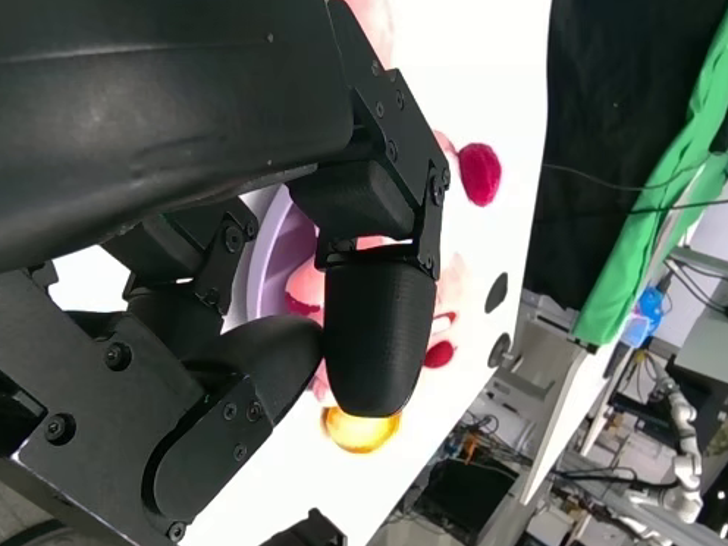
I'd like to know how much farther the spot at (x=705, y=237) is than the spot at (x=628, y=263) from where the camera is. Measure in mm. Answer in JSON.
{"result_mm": 1090}
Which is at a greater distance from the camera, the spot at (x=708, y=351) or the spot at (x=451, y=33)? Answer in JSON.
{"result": "spot at (x=708, y=351)"}
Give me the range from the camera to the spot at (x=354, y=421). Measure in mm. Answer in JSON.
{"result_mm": 477}
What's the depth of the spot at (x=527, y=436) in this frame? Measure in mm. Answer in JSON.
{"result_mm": 2535}
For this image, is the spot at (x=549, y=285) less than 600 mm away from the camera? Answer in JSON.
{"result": false}
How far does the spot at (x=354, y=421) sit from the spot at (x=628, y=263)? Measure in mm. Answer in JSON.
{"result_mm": 702}
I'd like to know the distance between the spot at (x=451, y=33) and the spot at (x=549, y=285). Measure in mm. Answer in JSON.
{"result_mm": 779}
